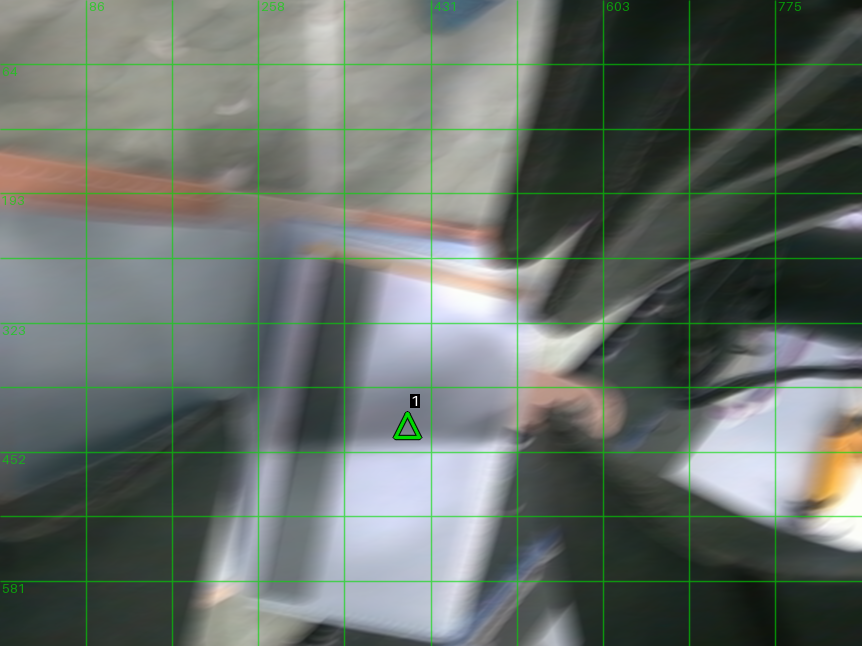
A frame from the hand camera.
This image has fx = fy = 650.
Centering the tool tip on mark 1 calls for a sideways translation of 0.2 inches right.
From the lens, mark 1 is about 5.9 inches away.
